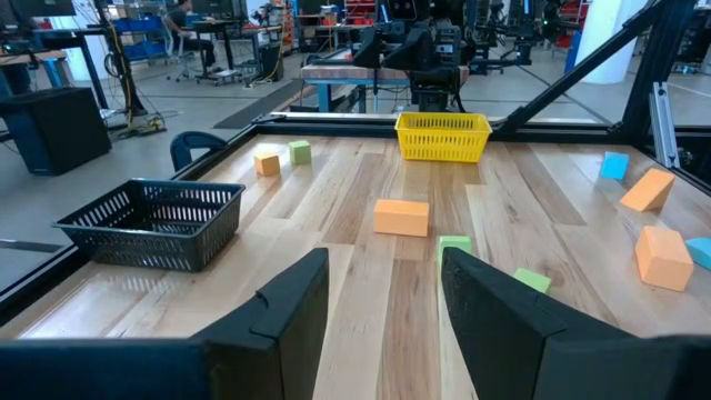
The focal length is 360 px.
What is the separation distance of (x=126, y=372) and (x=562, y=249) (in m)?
0.424

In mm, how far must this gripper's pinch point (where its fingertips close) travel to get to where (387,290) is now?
231

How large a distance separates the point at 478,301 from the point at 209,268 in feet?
1.109

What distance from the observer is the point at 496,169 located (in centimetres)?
57.6

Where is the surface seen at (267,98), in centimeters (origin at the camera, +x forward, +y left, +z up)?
(483.2, 122.3, 141.2)

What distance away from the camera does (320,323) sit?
87 millimetres

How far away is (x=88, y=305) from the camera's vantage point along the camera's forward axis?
32.1 centimetres

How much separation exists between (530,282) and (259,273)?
25.3 centimetres

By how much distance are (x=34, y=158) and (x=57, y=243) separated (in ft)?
4.749

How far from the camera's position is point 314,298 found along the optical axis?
0.080m

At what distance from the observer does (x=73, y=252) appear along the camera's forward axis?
0.368m

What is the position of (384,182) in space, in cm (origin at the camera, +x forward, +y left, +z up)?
(53.8, -4.0, 3.1)

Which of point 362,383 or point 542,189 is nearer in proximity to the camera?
point 362,383

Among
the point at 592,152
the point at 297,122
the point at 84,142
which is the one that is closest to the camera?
the point at 592,152

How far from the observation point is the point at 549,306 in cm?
6.8

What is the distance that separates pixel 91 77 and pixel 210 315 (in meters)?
4.946

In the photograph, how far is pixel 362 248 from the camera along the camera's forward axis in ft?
1.288

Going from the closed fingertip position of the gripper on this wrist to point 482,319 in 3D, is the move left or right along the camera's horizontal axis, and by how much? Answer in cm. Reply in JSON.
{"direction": "right", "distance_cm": 1.8}

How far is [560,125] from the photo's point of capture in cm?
71.7

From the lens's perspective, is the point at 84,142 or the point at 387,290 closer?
the point at 387,290

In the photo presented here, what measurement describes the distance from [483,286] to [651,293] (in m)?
0.343

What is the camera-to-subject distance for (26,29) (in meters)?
3.203

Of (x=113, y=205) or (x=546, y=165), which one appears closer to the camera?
(x=113, y=205)

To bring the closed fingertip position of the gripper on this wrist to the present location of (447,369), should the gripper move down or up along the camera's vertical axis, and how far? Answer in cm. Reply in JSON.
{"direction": "down", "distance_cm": 10.0}

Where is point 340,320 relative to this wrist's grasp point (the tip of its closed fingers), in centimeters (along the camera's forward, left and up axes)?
(19.1, 2.5, -7.9)

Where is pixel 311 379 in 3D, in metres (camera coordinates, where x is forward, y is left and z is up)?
(0.081, 0.011, -0.040)

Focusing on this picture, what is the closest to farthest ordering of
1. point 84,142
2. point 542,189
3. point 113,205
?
point 113,205 < point 542,189 < point 84,142
